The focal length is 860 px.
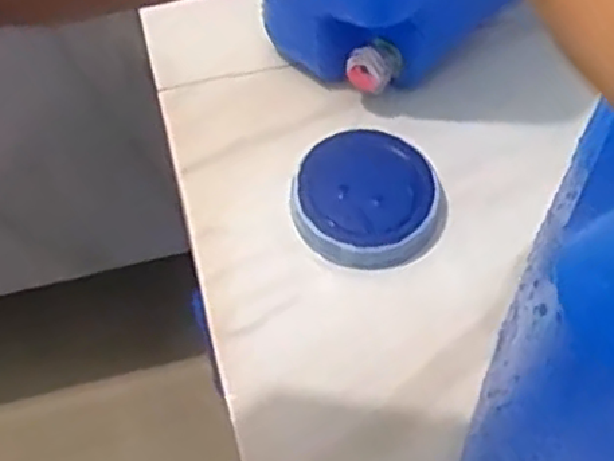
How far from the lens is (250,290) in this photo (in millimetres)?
681

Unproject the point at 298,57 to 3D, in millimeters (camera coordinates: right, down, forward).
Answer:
(-7, -158, 777)

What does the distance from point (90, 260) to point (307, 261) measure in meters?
0.619

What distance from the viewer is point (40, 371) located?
1.528m

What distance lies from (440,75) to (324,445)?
36.2 cm

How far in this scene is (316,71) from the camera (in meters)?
0.783

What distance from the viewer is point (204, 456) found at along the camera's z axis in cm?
155.4

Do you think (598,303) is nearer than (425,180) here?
Yes

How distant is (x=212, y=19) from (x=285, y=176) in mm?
198

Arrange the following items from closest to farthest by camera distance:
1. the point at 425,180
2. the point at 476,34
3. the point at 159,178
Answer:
the point at 425,180
the point at 476,34
the point at 159,178

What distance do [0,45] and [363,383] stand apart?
502 mm

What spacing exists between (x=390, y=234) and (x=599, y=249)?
15.24 inches

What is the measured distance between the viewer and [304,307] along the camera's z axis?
67.1cm

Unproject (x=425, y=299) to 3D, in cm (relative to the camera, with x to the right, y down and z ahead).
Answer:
(9.3, 5.4, 67.3)

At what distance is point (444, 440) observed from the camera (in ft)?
2.029

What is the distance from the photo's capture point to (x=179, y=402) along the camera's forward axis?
1559 millimetres

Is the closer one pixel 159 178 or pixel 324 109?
pixel 324 109

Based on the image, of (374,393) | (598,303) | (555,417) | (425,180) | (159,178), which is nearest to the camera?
(598,303)

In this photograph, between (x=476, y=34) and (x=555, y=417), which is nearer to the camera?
(x=555, y=417)

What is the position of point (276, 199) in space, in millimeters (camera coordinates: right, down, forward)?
(-25, -26, 717)

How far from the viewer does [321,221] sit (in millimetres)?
693

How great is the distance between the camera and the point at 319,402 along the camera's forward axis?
62.9 cm

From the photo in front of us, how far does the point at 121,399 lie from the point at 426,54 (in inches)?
39.65
